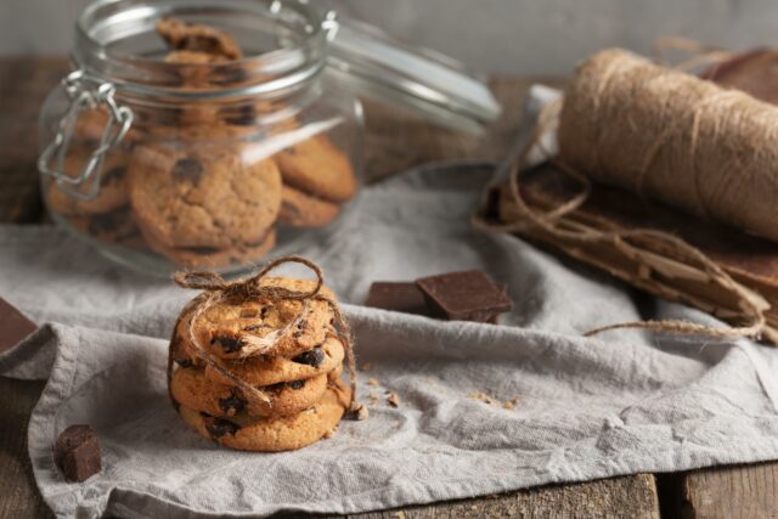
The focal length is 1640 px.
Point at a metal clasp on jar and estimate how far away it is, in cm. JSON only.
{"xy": [66, 124], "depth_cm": 75.4}
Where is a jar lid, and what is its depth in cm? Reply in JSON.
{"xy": [409, 75], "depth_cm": 85.4}
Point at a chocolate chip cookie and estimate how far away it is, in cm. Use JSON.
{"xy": [274, 427], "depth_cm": 64.3}
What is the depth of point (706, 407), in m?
0.67
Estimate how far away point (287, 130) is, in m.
0.76
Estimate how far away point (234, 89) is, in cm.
72.6
